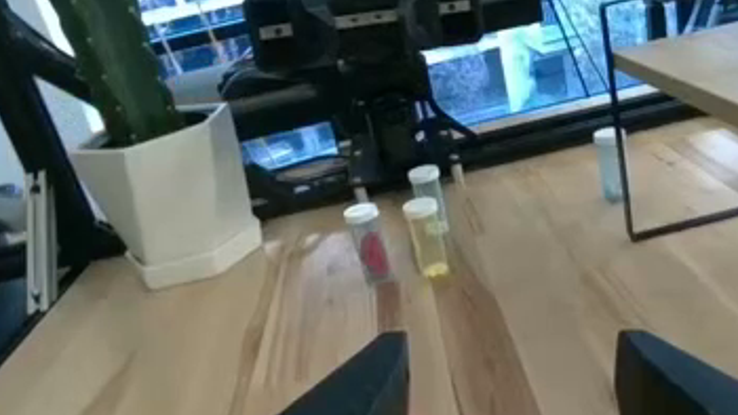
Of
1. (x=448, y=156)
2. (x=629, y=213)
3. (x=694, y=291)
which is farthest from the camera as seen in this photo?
(x=448, y=156)

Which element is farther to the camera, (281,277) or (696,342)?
(281,277)

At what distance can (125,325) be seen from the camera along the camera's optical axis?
1.993ft

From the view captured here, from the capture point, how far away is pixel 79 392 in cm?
51.3

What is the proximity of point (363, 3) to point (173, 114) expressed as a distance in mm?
201

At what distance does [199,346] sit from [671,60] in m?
0.393

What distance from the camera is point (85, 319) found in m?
0.639

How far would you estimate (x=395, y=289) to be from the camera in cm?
53.6

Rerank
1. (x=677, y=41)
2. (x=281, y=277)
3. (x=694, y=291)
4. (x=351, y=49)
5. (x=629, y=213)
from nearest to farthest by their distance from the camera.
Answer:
(x=694, y=291), (x=677, y=41), (x=629, y=213), (x=351, y=49), (x=281, y=277)

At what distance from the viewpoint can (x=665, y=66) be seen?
391 mm

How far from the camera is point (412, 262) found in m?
0.577

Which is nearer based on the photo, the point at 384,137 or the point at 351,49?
the point at 351,49

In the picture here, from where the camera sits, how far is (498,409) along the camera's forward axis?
370 mm

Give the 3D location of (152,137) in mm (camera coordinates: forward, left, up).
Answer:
(638, 188, 61)

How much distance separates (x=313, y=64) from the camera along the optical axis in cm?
58.1

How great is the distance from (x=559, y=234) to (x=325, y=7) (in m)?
0.270

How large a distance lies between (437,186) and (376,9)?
0.509ft

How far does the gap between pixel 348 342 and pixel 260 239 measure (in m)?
0.248

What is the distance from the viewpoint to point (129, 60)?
60.8cm

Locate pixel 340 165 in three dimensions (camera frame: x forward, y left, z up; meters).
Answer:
(0.827, 0.031, 0.049)

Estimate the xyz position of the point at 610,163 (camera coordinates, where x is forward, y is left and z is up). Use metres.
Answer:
(0.583, -0.213, 0.039)
